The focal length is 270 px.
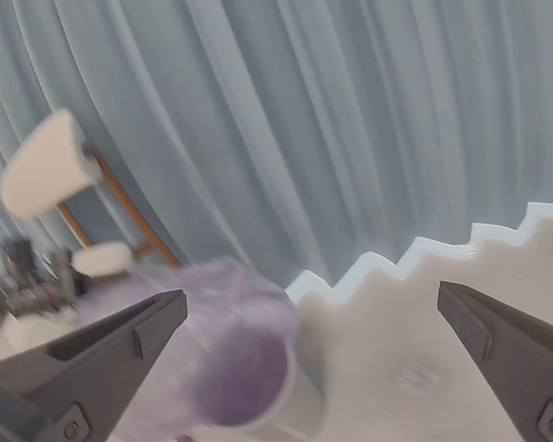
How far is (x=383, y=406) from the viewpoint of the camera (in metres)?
0.552

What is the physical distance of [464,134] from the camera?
1.770 feet

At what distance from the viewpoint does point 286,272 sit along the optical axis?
925 mm

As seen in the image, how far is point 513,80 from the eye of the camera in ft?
1.502

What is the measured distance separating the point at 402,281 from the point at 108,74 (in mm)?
1002

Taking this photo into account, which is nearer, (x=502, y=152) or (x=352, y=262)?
(x=502, y=152)

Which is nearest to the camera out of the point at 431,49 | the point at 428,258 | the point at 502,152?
the point at 431,49

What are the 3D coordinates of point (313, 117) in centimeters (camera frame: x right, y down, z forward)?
(8.8, -25.4, 64.3)

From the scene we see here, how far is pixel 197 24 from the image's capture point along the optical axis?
493mm

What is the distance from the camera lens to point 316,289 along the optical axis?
93.9 cm

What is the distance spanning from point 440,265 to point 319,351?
0.436m

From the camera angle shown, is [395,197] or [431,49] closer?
[431,49]

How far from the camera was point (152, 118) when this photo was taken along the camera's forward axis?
67.2cm

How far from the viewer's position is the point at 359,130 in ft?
1.966

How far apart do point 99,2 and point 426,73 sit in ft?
2.684

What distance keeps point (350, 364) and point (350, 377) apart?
35mm

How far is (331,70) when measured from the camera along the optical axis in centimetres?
53.4

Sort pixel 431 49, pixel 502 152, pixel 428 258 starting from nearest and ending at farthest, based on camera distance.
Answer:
1. pixel 431 49
2. pixel 502 152
3. pixel 428 258

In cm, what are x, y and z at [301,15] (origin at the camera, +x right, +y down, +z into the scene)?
(4.2, -42.5, 47.3)

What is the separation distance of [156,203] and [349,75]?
0.620 metres

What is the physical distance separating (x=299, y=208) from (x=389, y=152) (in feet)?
0.894

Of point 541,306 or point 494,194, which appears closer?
point 541,306

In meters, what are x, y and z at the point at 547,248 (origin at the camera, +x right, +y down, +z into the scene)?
(0.772, 0.123, 0.584)
